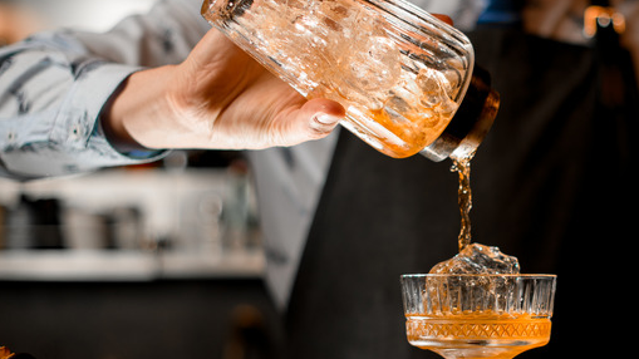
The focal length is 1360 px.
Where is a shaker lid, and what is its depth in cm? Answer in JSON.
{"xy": [467, 121], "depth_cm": 83.1}
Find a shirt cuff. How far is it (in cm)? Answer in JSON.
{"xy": [89, 113], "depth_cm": 95.3}
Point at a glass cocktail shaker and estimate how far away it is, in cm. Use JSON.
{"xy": [354, 49], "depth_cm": 81.1}
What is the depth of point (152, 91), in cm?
91.5
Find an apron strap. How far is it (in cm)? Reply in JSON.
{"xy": [606, 35], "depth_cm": 123.9}
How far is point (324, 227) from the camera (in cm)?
120.2
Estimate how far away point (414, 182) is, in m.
1.192
